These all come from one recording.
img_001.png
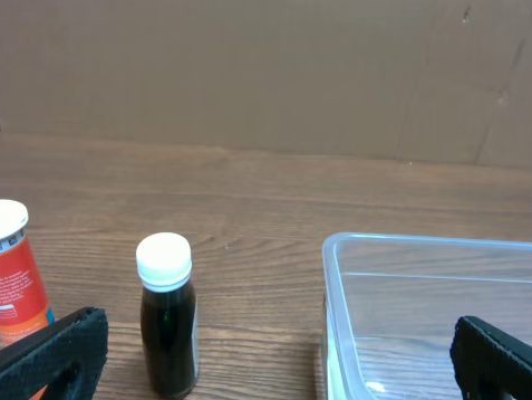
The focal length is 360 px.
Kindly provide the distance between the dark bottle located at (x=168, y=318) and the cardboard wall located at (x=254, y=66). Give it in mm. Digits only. 438
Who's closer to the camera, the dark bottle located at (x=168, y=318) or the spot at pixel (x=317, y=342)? dark bottle located at (x=168, y=318)
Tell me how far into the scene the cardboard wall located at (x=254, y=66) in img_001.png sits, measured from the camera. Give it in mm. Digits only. 548
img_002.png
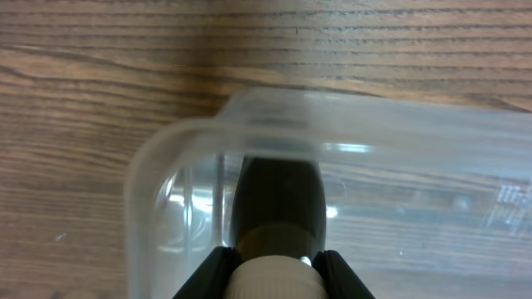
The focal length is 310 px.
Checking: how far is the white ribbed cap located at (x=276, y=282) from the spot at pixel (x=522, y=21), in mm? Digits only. 173
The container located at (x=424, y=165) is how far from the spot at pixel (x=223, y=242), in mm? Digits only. 130
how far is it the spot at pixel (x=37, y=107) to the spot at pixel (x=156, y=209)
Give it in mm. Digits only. 83
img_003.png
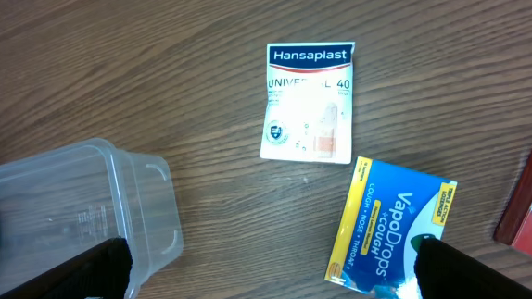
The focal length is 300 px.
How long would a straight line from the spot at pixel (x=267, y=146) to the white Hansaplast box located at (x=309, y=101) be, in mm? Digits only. 52
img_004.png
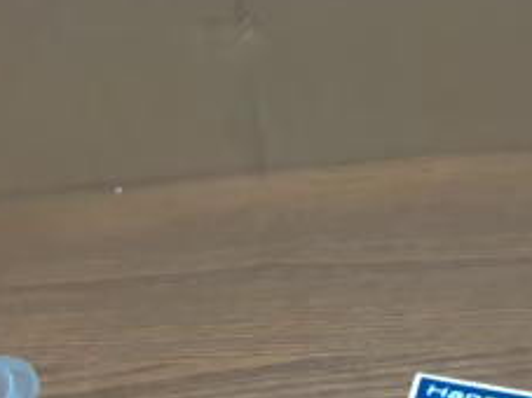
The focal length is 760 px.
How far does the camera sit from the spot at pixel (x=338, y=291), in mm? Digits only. 463
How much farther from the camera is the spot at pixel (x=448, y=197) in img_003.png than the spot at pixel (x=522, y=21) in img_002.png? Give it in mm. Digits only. 92
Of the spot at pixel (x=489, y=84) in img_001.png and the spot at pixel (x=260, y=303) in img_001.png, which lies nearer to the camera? spot at pixel (x=260, y=303) in img_001.png
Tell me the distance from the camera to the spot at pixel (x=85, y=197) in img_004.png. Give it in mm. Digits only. 649
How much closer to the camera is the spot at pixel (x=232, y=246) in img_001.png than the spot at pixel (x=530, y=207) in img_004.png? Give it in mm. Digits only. 134
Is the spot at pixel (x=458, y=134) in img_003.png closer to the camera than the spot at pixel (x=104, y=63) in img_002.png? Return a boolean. false
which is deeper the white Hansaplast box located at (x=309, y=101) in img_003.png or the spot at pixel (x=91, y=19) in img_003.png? spot at pixel (x=91, y=19) in img_003.png
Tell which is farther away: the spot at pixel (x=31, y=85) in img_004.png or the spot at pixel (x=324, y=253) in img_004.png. spot at pixel (x=31, y=85) in img_004.png
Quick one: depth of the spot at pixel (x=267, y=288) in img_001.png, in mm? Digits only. 338
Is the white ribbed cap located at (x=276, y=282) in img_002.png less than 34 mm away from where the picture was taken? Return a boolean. false
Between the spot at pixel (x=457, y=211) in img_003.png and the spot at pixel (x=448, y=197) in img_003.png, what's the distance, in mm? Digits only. 37
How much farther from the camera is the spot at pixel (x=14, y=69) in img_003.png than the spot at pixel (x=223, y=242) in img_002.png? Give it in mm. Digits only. 200
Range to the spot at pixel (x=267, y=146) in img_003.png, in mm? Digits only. 266
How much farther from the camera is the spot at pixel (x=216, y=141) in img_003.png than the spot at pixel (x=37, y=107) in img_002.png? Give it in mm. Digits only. 156
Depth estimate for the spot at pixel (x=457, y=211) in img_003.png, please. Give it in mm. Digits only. 263
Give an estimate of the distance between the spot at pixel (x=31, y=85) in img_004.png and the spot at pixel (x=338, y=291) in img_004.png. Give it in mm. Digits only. 331
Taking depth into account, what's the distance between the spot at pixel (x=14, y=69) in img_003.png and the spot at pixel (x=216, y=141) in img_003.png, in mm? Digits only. 304
